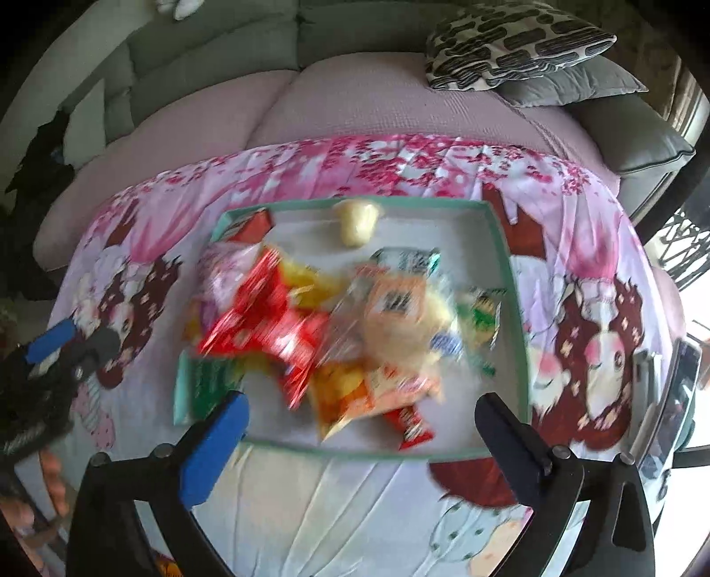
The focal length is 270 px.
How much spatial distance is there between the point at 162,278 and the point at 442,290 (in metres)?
0.32

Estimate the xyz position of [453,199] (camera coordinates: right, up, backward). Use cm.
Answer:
(9.4, 11.2, -24.4)

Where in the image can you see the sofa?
(275, 102)

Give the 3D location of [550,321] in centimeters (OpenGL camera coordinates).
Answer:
(18.4, -0.8, -21.7)

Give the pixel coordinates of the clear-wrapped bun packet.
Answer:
[400,320]

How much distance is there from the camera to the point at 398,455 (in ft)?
0.62

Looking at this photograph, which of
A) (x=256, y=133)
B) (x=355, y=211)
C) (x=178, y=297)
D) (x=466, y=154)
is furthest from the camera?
(x=256, y=133)

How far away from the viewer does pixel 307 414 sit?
8.26 inches

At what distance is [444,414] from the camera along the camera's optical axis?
7.81 inches

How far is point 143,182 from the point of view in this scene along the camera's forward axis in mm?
381

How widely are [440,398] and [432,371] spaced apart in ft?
0.10

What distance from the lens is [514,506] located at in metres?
0.16

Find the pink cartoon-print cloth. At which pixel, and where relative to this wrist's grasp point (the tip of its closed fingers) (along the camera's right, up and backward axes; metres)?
(577,275), offset (0.242, 0.078, -0.102)

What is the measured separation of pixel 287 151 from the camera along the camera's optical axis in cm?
34.5

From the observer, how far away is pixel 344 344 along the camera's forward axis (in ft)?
0.56

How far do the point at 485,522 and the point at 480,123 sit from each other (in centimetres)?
53.1

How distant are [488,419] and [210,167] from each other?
477 millimetres

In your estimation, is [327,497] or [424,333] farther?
[327,497]

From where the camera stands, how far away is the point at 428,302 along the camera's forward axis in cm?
15.2

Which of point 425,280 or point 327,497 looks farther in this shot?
point 327,497

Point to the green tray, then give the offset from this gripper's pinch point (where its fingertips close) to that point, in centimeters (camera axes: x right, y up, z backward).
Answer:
(517,311), offset (13.0, 3.8, -7.1)
